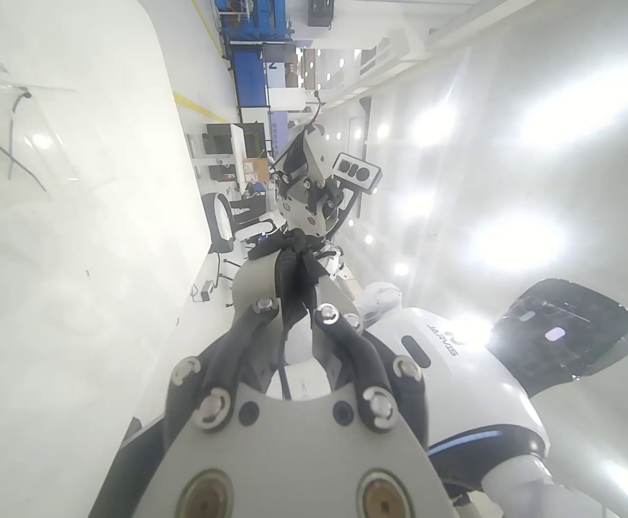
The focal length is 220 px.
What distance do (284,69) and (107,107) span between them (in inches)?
272.51

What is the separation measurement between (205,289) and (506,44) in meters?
5.166

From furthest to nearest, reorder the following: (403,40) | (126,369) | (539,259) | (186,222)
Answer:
(403,40) → (539,259) → (186,222) → (126,369)

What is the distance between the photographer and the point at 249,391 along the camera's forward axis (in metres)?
0.066

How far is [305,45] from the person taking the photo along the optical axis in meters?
4.785

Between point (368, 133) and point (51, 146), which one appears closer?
point (51, 146)

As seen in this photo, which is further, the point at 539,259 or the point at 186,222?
the point at 539,259

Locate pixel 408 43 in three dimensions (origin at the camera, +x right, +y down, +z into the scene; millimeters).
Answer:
(2018, -4055, 4150)

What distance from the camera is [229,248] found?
2728 millimetres

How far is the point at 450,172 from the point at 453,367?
458.5 centimetres

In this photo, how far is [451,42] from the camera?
144.43 inches

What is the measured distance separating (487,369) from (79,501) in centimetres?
57.2

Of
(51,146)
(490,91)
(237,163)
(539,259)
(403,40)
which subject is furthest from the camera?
(403,40)

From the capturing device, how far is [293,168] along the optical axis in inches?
8.43

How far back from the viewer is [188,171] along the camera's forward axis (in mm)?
650

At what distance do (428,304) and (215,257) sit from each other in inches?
169.49

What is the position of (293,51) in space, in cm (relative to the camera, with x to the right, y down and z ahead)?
(-20.7, -479.4, 509.4)

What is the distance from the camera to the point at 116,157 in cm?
35.1

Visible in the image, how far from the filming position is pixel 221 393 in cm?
6.2

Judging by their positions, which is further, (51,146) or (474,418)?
(474,418)

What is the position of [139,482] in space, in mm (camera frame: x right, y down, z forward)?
(-318, 441, 427)

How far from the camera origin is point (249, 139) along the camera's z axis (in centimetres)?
311.7

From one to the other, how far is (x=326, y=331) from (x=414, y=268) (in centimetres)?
540.0
